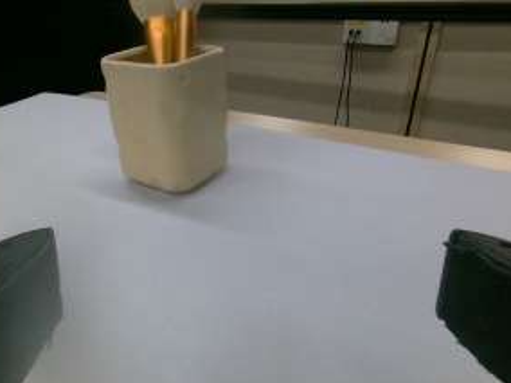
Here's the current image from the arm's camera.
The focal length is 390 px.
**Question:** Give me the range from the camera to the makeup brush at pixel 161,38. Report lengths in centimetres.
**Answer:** ~32.9 cm

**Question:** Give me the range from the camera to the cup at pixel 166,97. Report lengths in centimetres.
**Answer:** ~28.7 cm

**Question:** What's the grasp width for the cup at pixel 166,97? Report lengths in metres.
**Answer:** ~0.095 m

